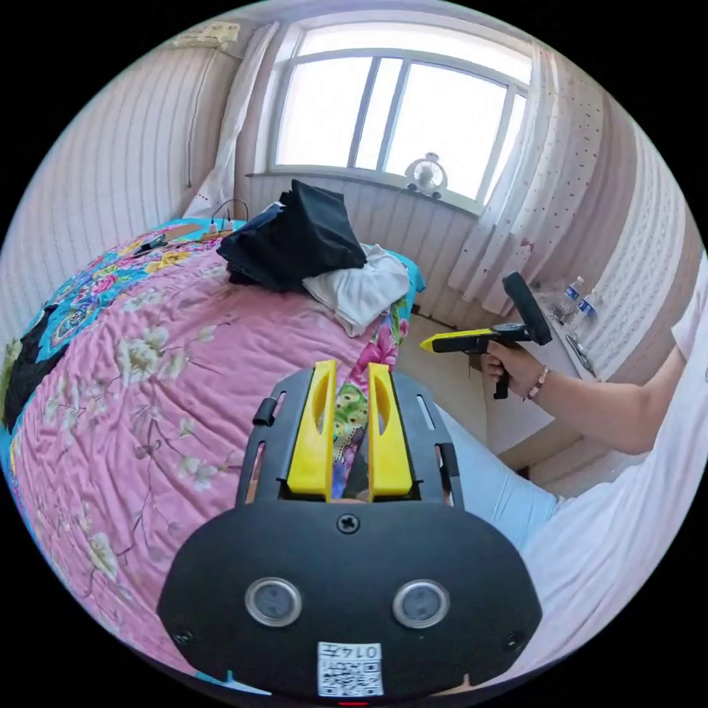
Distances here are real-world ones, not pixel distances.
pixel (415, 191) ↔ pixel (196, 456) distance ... 68.2 inches
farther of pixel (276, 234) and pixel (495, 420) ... pixel (495, 420)
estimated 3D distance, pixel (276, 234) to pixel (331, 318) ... 11.3 inches
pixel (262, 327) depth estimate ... 18.2 inches
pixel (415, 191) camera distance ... 44.7 inches
